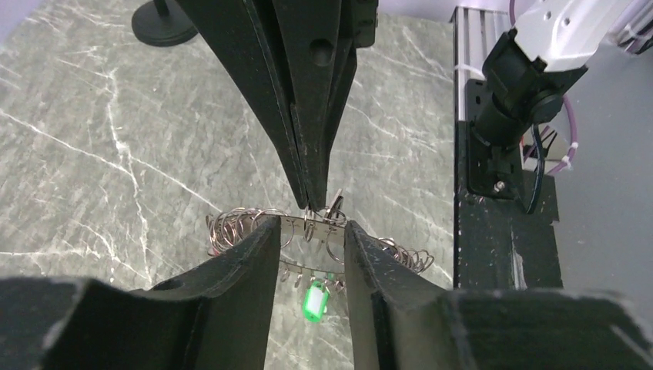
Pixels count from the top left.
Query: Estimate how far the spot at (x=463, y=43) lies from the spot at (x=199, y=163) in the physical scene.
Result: Approximately 46.6 cm.
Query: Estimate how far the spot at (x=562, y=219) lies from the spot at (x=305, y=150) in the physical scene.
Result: Approximately 40.4 cm.
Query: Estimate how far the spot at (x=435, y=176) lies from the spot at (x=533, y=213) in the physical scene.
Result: Approximately 12.3 cm.
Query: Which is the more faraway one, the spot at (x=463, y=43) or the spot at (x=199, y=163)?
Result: The spot at (x=463, y=43).
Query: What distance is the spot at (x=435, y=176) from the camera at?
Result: Approximately 42.9 cm.
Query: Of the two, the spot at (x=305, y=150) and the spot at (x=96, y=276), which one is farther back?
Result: The spot at (x=96, y=276).
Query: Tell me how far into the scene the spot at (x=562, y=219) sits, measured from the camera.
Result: Approximately 40.3 cm.
